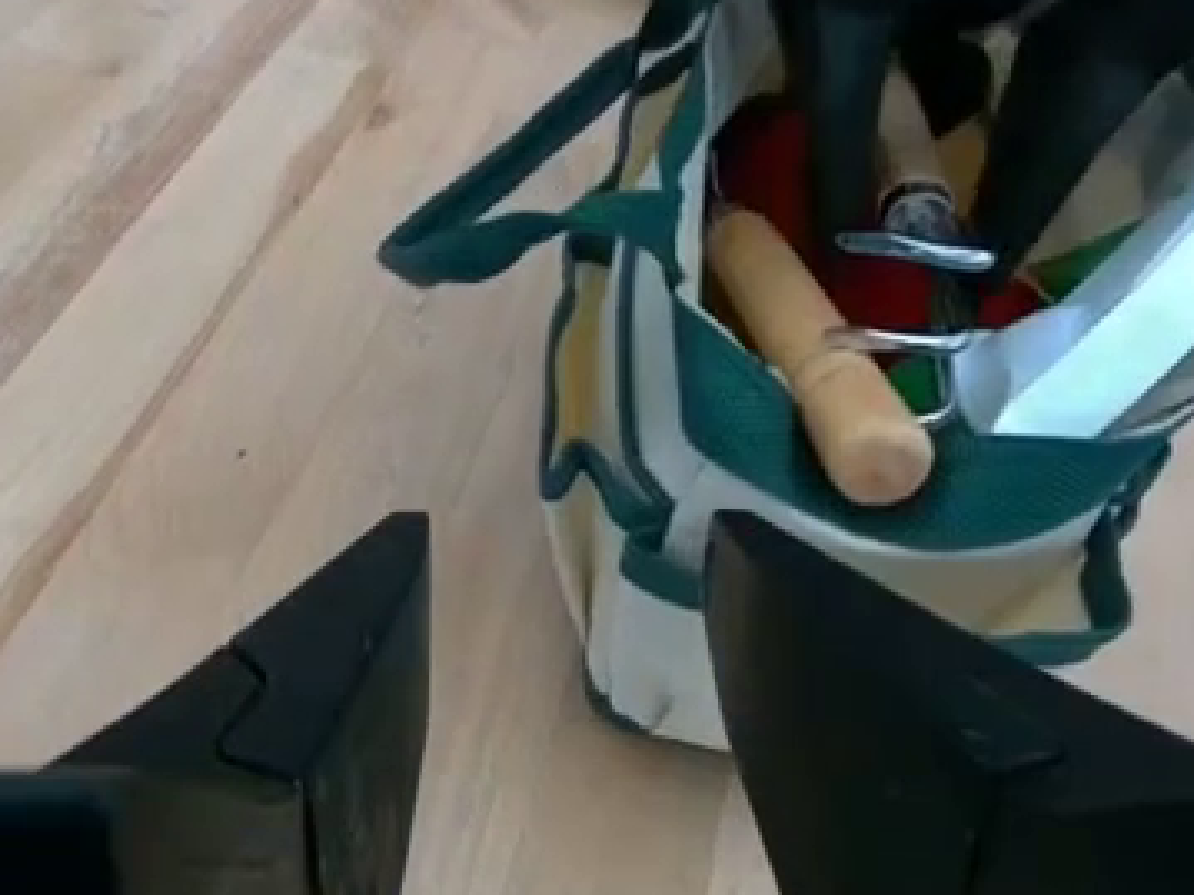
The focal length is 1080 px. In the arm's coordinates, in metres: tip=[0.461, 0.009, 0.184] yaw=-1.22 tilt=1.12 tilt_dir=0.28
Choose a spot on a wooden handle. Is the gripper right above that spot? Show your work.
Wooden handle: pixel (869, 440)
Where the gripper would land: below the picture
Offset right in the picture: about 0.056 m
Offset up in the picture: about 0.043 m
Picture right, in the arm's axes = (cos(yaw), sin(yaw)) = (cos(-1.22), sin(-1.22)) = (0.344, -0.939)
Picture up, in the arm's axes = (-sin(yaw), cos(yaw)) = (0.939, 0.344)
Move = offset right * picture right + offset up * picture up = 0.056 * (0.344, -0.939) + 0.043 * (0.939, 0.344) = (0.060, -0.038) m
New position = tip + move = (0.461, 0.009) + (0.060, -0.038) = (0.521, -0.029) m
Distance to move = sqrt(0.060^2 + (-0.038)^2) = 0.071 m
Lined up (within 0.02 m)? 0.071 >= 0.02, so no
